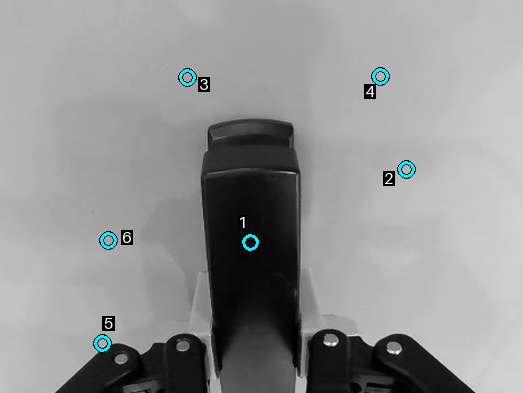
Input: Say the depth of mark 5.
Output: 17.8 centimeters
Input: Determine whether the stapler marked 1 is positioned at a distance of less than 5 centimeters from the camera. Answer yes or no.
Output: No
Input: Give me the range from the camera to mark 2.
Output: 16.6 centimeters
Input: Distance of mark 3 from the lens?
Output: 15.2 centimeters
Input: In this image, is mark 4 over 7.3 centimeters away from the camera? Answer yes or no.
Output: Yes
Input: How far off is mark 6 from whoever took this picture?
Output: 16.6 centimeters
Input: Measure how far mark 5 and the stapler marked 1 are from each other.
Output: 11.5 centimeters
